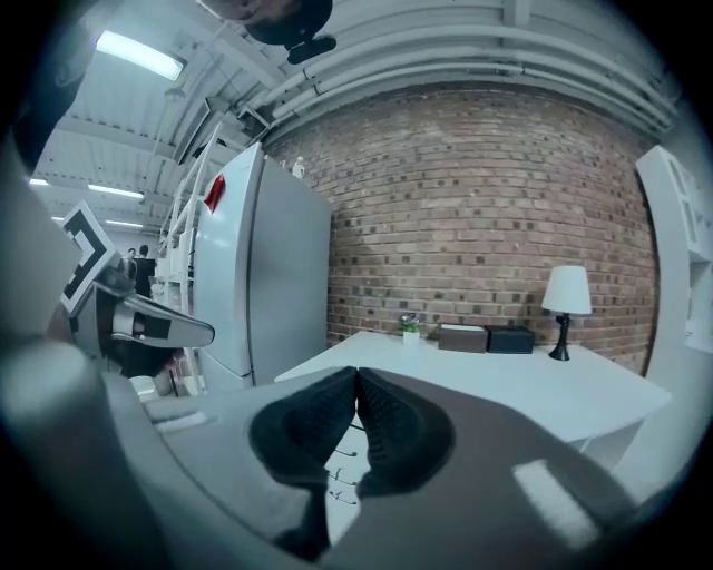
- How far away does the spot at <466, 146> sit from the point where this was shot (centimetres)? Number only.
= 69.4
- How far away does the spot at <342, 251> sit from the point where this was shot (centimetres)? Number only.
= 100.2
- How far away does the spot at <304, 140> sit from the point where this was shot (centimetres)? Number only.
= 119.8
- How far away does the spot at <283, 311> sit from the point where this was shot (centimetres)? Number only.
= 66.5
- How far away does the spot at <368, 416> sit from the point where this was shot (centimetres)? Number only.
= 9.0
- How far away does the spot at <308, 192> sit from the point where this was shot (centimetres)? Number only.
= 76.1
